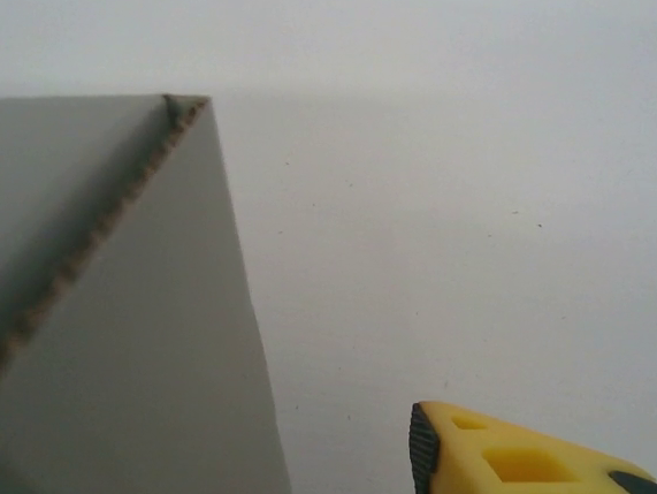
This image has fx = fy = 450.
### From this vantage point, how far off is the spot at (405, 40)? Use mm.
184 mm

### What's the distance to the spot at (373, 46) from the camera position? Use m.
0.183 m

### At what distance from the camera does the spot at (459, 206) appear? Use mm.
158 mm

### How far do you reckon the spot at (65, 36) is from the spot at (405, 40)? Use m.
0.138 m

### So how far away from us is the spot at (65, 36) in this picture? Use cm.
18.0 cm

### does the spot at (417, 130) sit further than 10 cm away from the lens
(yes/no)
Yes

